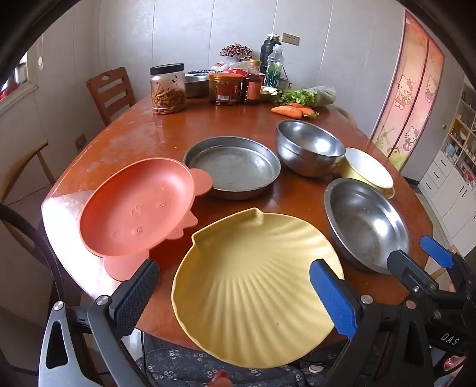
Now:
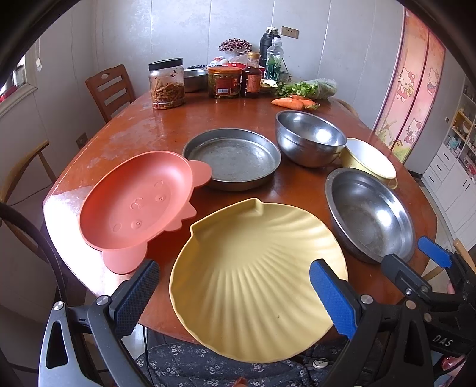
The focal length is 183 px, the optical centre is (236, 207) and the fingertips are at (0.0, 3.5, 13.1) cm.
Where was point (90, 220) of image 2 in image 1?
[90, 225]
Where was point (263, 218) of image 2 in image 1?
[263, 227]
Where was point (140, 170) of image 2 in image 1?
[140, 176]
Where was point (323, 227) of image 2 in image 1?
[321, 237]
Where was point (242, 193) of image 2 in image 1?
[241, 203]
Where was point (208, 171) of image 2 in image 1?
[210, 180]
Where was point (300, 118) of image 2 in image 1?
[299, 128]
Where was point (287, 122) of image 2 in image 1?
[287, 132]
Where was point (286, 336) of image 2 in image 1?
[285, 342]
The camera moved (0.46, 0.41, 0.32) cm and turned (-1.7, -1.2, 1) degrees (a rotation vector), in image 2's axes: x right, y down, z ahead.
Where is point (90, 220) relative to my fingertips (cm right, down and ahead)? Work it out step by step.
Match in image 1: (90, 225)
Lens distortion: too large to triangulate
Depth by eye ≈ 16.3 cm
Right of the camera ≈ -17.0 cm
Down from the camera ≈ 1.5 cm
From the fingertips = (right, down, depth) - fingertips = (-17.0, 1.5, 16.3) - (0.0, 3.5, 13.1) = (-17.0, -2.0, 3.2) cm
If I closed now, would that point be between the fingertips? no
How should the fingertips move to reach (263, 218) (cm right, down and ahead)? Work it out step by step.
Match in image 1: (263, 227)
Lens distortion: small
Corrected for the turn = (263, 227) rotated by (1.7, 1.2, -1) degrees = (267, 221)
Shift in x = 267 - 263 = 4 px, too small to triangulate
Depth by eye ≈ 18.7 cm
Right of the camera = (x - centre x) · depth / focal length = (263 - 236) · 18.7 / 183 = 2.8 cm
Down from the camera = (y - centre y) · depth / focal length = (218 - 207) · 18.7 / 183 = 1.1 cm
From the fingertips = (right, down, depth) - fingertips = (2.8, 1.1, 18.7) - (0.0, 3.5, 13.1) = (2.8, -2.4, 5.6) cm
If I closed now, would that point be between the fingertips? no
